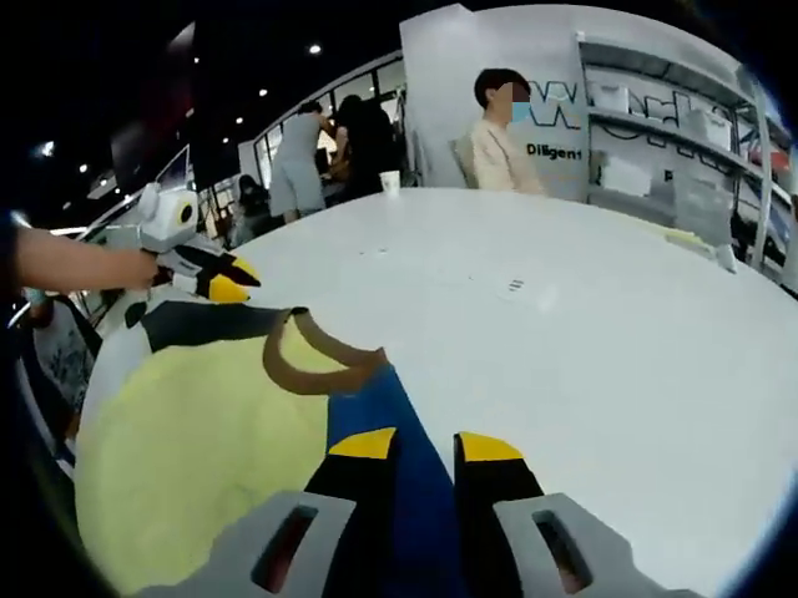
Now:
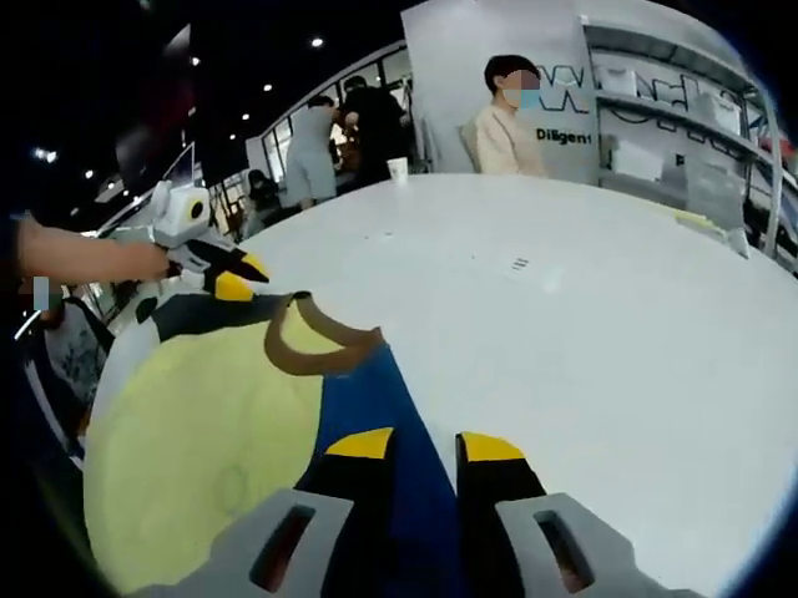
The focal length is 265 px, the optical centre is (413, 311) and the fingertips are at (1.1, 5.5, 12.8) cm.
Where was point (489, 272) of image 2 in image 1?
[485, 291]
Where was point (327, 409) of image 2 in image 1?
[333, 429]
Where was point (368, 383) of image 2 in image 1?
[374, 403]
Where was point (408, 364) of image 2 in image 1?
[411, 384]
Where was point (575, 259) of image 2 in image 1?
[568, 280]
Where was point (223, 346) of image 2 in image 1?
[219, 359]
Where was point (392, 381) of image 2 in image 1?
[397, 401]
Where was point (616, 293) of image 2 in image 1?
[608, 313]
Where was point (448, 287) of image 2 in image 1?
[446, 306]
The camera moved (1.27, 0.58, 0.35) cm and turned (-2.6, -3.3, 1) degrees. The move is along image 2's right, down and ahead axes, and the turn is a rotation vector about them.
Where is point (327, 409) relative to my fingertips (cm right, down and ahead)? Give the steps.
Match in image 1: (333, 429)
Lens distortion: small
Without the rotation = (333, 429) rotated by (2.6, 3.3, -1) degrees = (353, 414)
Parallax in x = 353 − 327 = 26 px
Pixels from centre = 353 − 413 = -60 px
Depth = (focal length × move right − pixels from centre × move ahead) / parallax = (265 × 1.27 − (-60) × 0.35) / 26 = (336.55 − (-21)) / 26 = 357.55 / 26 = 13.8 cm
Right of the camera ≈ -4.9 cm
Down from the camera ≈ 5.6 cm
Offset = (right, down, depth) − fingertips = (-4.9, 5.6, 13.8) − (1.1, 5.5, 12.8) = (-6.0, 0.1, 1.0) cm
Would closing now pinch that exact spot? no
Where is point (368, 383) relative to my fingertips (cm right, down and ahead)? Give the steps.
Match in image 1: (374, 403)
Lens distortion: small
Without the rotation = (374, 403) rotated by (2.6, 3.3, -1) degrees = (391, 390)
Parallax in x = 391 − 368 = 23 px
Pixels from centre = 391 − 413 = -22 px
Depth = (focal length × move right − pixels from centre × move ahead) / parallax = (265 × 1.27 − (-22) × 0.35) / 23 = (336.55 − (-7.7)) / 23 = 344.25 / 23 = 15.0 cm
Right of the camera ≈ -2.7 cm
Down from the camera ≈ 4.2 cm
Offset = (right, down, depth) − fingertips = (-2.7, 4.2, 15.0) − (1.1, 5.5, 12.8) = (-3.8, -1.3, 2.2) cm
Would closing now pinch that exact spot? no
